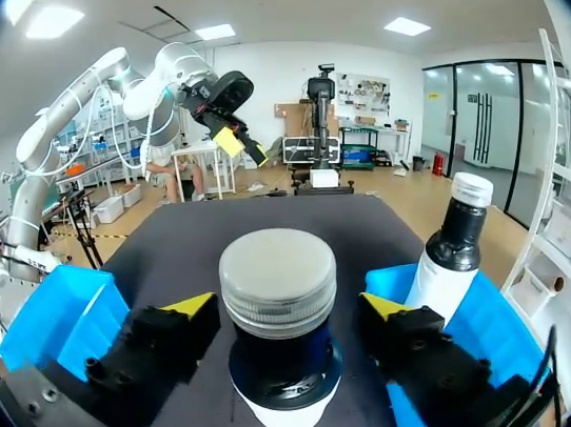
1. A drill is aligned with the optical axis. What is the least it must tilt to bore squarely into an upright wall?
26°
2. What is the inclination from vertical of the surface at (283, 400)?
29°
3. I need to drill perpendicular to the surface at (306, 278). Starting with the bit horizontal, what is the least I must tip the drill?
81°
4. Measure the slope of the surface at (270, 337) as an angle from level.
89°
